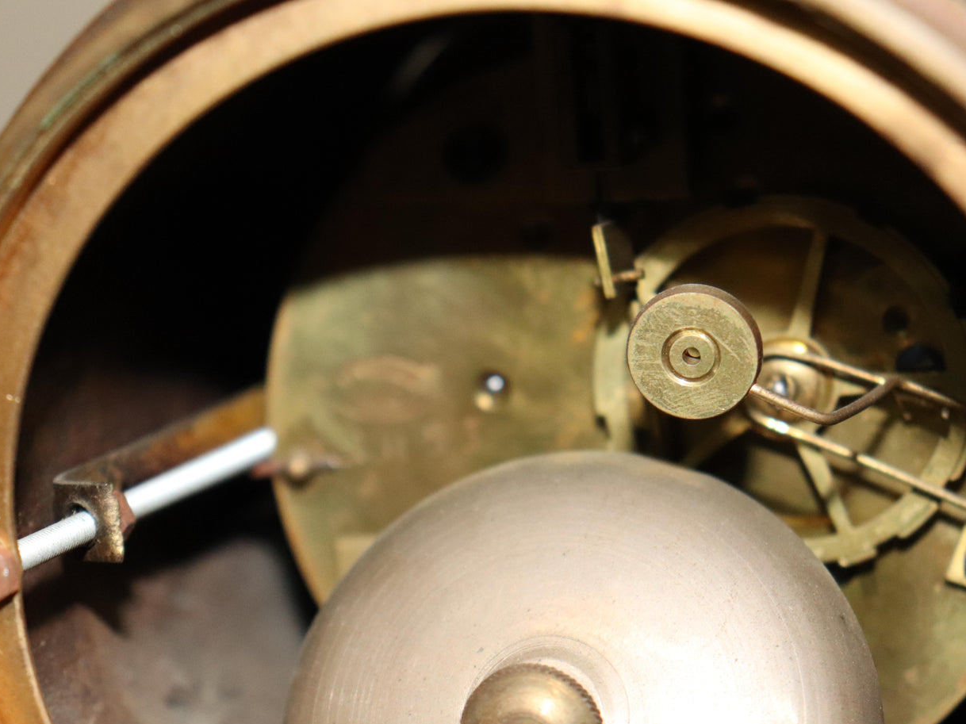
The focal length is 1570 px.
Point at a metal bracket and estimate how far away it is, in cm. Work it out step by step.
Pixel: (98, 508)
Endpoints: (70, 469), (124, 557)
Size in pixels = sqrt((124 - 70)^2 + (557 - 469)^2) = 103 px
Physical size ≈ 1.1 cm
Distance from the camera = focal length * physical size / size in pixels = 1570 * 1.1 / 103 = 16.8 cm
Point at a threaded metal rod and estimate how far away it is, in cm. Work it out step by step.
Pixel: (151, 496)
Endpoints: (19, 557), (276, 438)
Size in pixels = sqrt((276 - 19)^2 + (557 - 438)^2) = 283 px
Physical size ≈ 3.5 cm
Distance from the camera = focal length * physical size / size in pixels = 1570 * 3.5 / 283 = 19.4 cm
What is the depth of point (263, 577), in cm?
23.0
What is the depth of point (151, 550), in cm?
20.8
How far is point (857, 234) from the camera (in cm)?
17.8
